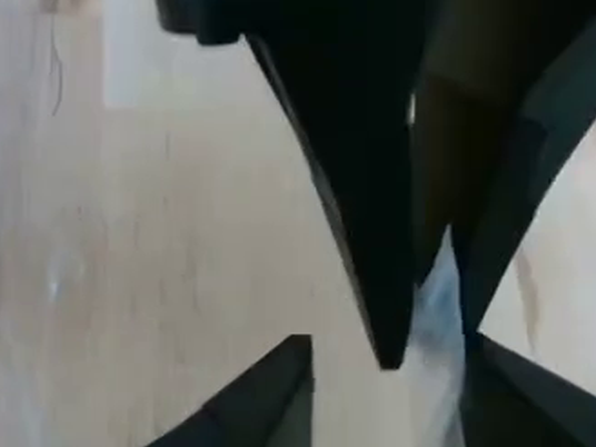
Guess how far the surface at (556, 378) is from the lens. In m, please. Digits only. 0.080
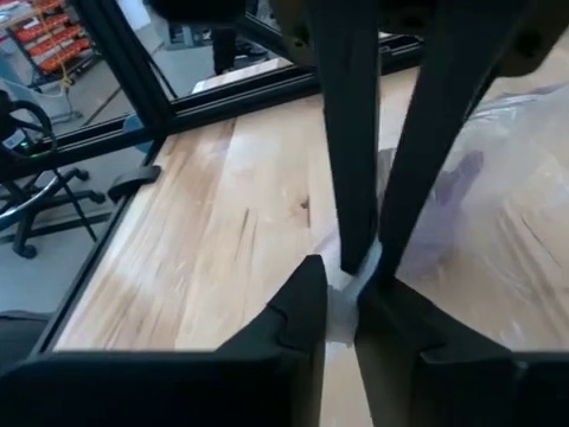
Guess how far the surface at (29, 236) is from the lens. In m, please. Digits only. 1.935
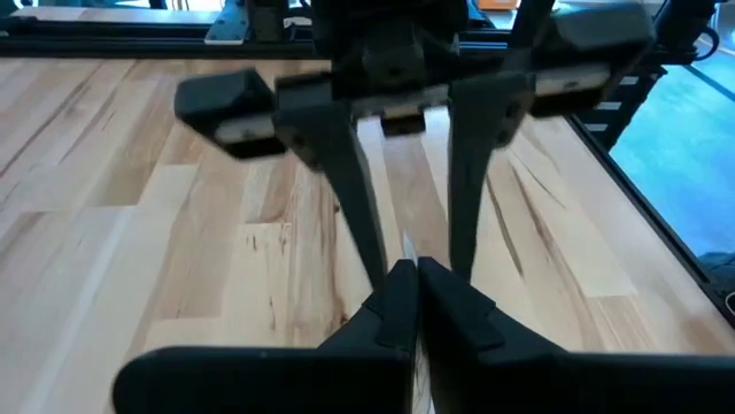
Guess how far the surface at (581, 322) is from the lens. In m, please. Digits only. 0.261
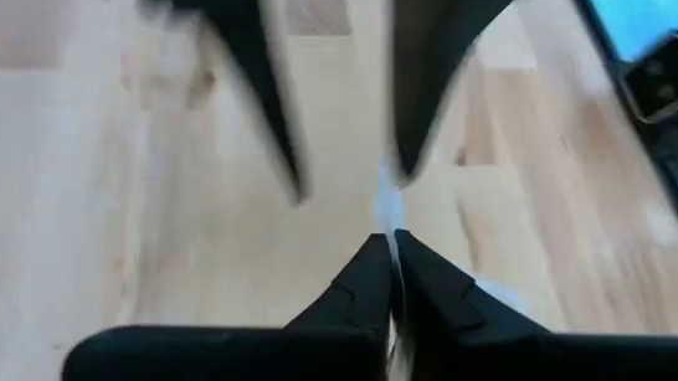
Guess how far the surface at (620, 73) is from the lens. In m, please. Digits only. 0.274
